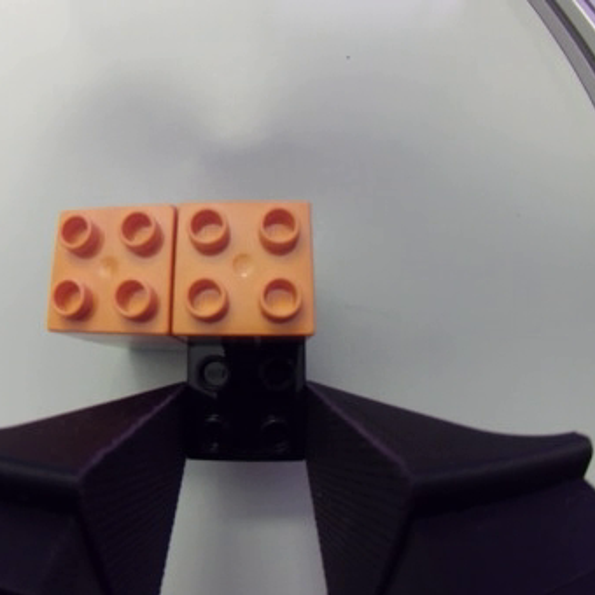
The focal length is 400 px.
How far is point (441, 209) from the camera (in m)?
0.147
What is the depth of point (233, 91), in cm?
17.3
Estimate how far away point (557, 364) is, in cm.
12.4
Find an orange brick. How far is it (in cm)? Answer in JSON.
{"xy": [244, 289], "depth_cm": 8.7}
